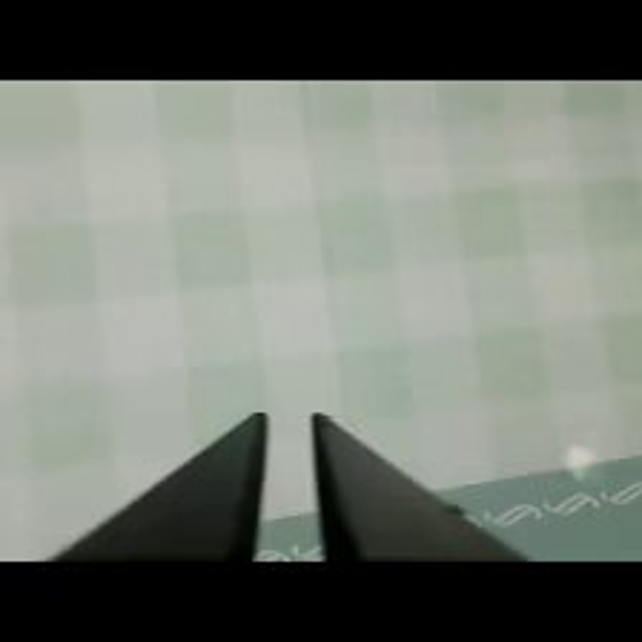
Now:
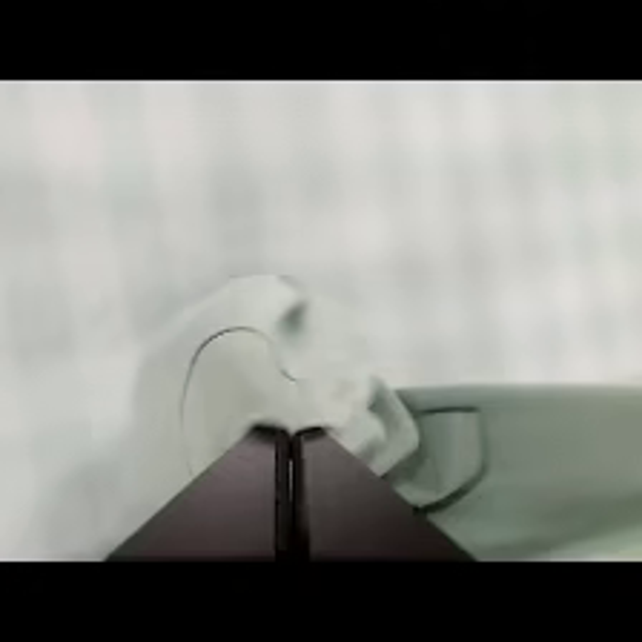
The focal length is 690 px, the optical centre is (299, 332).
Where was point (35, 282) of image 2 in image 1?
[215, 194]
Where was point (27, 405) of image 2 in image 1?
[195, 348]
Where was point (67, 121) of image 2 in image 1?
out of view
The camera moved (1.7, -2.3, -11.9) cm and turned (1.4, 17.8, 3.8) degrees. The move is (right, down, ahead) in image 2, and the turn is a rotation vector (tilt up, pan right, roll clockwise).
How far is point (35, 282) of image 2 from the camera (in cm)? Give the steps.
Same point in image 1: (215, 194)
Lens distortion: small
Without the rotation = (215, 194) rotated by (-1.4, -17.8, -3.8) degrees = (-28, 213)
Shift in y = 213 − 282 = -69 px
Pixels from centre = 213 − 332 = -119 px
Depth = (focal length × move down − pixels from centre × move ahead) / shift = (690 × (-2.3) − (-119) × (-11.9)) / (-69) = (-1587 − 1416.1) / (-69) = -3003.1 / (-69) = 43.5 cm
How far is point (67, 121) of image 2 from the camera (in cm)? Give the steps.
Same point in image 1: out of view, so can't triangulate
Depth by eye ≈ 44.3 cm
